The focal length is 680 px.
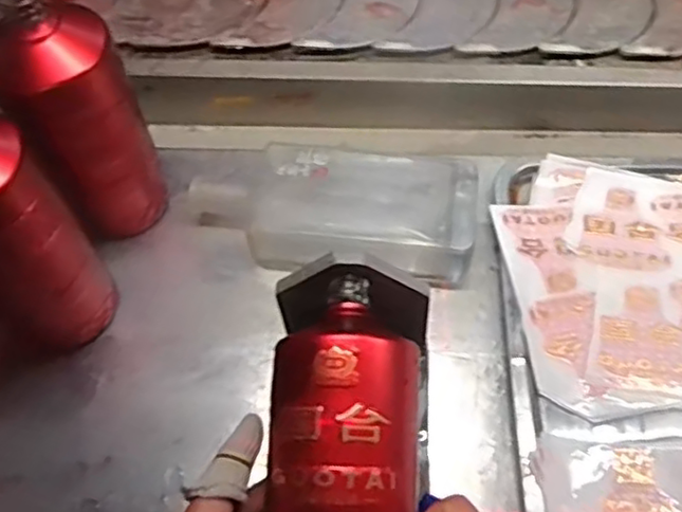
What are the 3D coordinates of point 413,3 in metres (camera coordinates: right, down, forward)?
(0.072, -0.247, 0.641)

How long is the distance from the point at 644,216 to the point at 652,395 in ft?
0.481

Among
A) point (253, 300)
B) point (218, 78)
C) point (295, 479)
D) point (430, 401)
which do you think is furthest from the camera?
point (218, 78)

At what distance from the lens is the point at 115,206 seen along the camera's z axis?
506 mm

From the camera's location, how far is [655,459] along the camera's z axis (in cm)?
44.9

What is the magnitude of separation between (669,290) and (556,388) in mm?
124

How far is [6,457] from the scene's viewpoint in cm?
48.3

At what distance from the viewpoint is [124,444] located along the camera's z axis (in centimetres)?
47.2

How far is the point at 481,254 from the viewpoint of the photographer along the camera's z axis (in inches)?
21.05

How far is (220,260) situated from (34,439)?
17.6 cm

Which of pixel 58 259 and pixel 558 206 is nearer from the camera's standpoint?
pixel 58 259

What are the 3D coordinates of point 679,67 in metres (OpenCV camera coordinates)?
(0.311, -0.174, 0.592)

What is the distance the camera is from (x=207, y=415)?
1.587 feet

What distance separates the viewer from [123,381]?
0.494 metres

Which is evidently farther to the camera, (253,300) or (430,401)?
(253,300)

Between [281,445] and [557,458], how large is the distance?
192 mm

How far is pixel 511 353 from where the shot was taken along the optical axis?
0.477m

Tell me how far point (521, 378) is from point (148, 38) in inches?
17.68

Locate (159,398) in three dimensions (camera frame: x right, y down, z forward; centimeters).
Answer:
(-12.5, 9.8, 48.9)

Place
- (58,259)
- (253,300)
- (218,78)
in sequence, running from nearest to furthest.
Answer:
(58,259), (253,300), (218,78)

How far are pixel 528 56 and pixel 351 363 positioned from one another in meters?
0.386

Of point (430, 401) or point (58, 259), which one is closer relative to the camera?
point (58, 259)

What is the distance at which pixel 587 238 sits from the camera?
20.69 inches
